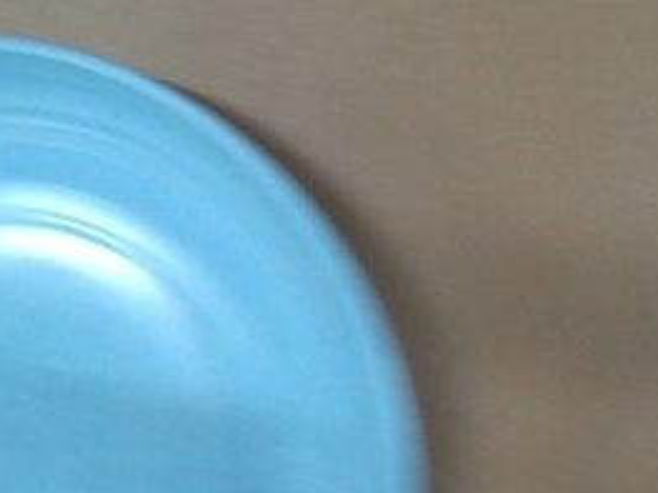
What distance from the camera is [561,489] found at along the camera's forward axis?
0.222 m

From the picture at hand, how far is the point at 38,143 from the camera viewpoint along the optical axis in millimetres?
220

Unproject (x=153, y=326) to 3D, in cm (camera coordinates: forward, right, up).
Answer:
(22.5, -4.0, -1.9)

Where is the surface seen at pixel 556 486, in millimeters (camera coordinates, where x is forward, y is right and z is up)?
(222, 53, -56)

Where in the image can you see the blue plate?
(161,321)

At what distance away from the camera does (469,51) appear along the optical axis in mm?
219

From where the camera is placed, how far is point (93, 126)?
215 mm

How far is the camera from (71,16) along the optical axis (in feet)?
0.750

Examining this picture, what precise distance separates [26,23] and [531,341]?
0.138 m

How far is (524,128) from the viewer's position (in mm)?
218

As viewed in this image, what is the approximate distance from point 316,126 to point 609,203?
0.068 meters

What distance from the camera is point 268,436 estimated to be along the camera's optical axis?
0.728 feet

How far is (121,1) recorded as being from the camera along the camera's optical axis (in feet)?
0.744

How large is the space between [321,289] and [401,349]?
26 mm

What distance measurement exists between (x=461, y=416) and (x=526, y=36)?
0.087 m
